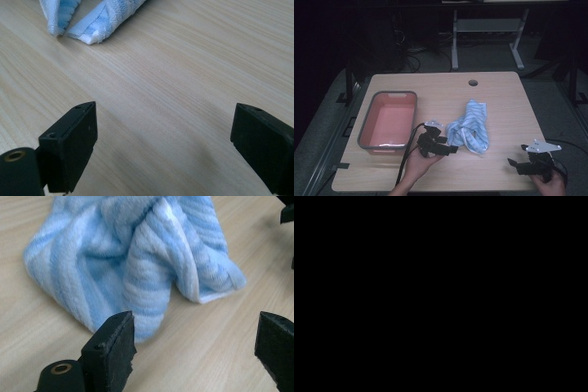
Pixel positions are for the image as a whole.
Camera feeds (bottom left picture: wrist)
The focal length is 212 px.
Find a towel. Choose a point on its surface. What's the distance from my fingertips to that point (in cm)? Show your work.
Where the fingertips would meet: pixel (195, 327), depth ≈ 11.4 cm
Towel: pixel (132, 258), depth ≈ 12.9 cm
Ahead = object depth − fingertip depth = 12.9 − 11.4 = 1.5 cm
Right of the fingertips ≈ -3.7 cm
Down from the fingertips ≈ -4.1 cm
Total distance = √(ahead² + right² + down²) = √(1.5² + (-3.7)² + (-4.1)²) = 5.7 cm
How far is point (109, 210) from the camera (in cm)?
13.2
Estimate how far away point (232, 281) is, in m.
0.196
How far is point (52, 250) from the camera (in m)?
0.136
